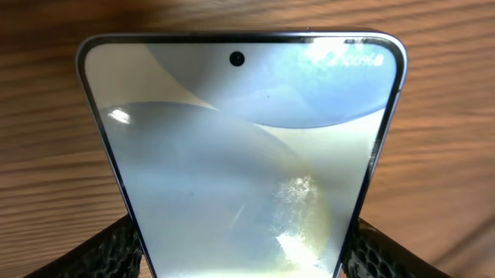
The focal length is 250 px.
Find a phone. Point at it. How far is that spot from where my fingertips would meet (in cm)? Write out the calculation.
Where the fingertips would meet: pixel (245, 228), depth ≈ 9.5 cm
Phone: pixel (243, 116), depth ≈ 6.5 cm
Forward = object depth - fingertip depth = 6.5 - 9.5 = -3.0 cm
Right of the fingertips ≈ 0.0 cm
Down from the fingertips ≈ -3.9 cm
Total distance = sqrt(forward^2 + right^2 + down^2) = sqrt((-3.0)^2 + 0.0^2 + (-3.9)^2) = 4.9 cm
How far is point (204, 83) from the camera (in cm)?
6.0
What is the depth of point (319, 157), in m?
0.071
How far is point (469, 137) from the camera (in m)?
0.218
